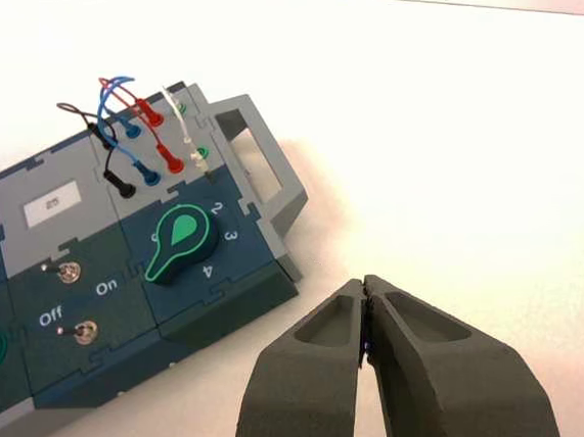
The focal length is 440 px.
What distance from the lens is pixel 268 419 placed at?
71 mm

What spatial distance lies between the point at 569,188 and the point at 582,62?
158mm

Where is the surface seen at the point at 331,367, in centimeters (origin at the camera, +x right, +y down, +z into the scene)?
(0.7, 2.7, 7.8)

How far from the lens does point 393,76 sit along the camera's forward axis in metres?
0.482

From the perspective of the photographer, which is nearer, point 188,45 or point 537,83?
point 537,83

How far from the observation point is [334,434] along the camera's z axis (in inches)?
2.72

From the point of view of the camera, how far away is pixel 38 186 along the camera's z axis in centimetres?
40.8

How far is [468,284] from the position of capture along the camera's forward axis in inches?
14.80

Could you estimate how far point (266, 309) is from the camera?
1.270 ft

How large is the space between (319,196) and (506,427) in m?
0.379

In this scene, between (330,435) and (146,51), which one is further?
(146,51)

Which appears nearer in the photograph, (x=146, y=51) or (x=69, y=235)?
(x=69, y=235)

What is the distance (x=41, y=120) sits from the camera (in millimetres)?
559

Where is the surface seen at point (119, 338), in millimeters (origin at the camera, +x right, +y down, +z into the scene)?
(-127, 90, 336)

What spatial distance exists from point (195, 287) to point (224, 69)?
302 millimetres

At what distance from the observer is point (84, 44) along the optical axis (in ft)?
1.969

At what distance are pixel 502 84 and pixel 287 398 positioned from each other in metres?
0.477
